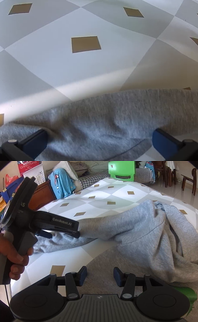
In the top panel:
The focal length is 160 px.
the checked worktop seen at (52, 56) ↔ the diamond-patterned cloth seen at (87, 15) distance (centimeters) = 14.1
depth reading for the diamond-patterned cloth seen at (87, 15) (centimeters) = 31.4
depth reading for the checked worktop seen at (52, 56) (centimeters) = 22.3
the spot at (121, 63) camera depth (centimeters) = 22.8
measured depth of the spot at (39, 46) (centimeters) = 23.3
